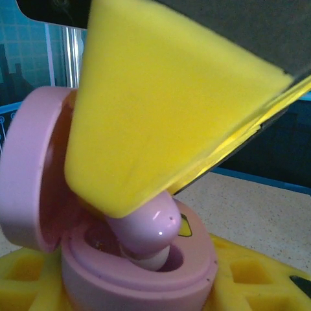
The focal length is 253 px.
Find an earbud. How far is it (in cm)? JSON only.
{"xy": [151, 227], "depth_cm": 4.9}
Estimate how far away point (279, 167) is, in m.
0.621
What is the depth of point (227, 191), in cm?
57.4
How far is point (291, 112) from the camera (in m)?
0.566
